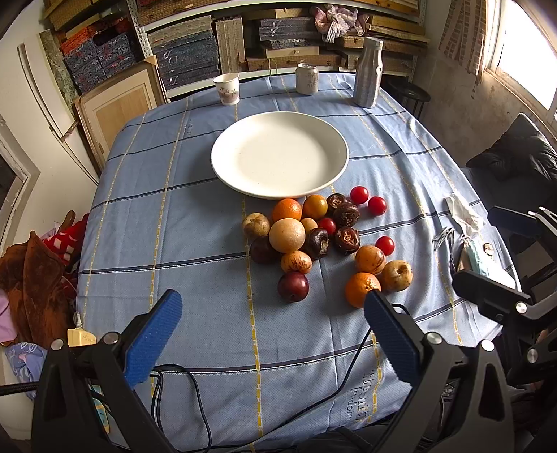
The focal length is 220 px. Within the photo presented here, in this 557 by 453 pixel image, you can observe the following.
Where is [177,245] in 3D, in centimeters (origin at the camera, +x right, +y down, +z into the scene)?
(-16.5, 3.0, 33.8)

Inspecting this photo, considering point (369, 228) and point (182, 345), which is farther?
point (369, 228)

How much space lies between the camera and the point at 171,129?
520mm

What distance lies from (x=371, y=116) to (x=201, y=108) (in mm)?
483

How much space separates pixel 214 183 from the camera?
40.0cm

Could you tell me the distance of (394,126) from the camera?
0.48 meters

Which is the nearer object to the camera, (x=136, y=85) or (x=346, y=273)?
(x=346, y=273)

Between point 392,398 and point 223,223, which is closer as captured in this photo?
point 392,398

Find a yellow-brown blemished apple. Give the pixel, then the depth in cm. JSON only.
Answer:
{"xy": [396, 275], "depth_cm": 26.3}

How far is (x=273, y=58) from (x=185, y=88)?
59.9cm

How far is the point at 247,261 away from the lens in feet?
1.05

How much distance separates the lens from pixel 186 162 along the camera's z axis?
439 millimetres

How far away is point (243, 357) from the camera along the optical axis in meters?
0.25

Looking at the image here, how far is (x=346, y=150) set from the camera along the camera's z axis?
0.38 meters

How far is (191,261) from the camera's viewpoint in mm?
323

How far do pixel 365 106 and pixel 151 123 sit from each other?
25.13 inches

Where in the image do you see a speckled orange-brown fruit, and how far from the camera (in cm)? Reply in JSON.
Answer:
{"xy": [370, 259], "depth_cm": 27.0}

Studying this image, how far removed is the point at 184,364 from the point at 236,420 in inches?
4.11

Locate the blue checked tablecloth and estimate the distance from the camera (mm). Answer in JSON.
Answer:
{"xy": [188, 226], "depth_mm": 356}

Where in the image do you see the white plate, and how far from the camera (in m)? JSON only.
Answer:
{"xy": [235, 179], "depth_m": 0.382}

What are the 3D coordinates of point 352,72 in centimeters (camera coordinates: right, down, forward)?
(51.7, -106.6, 121.4)
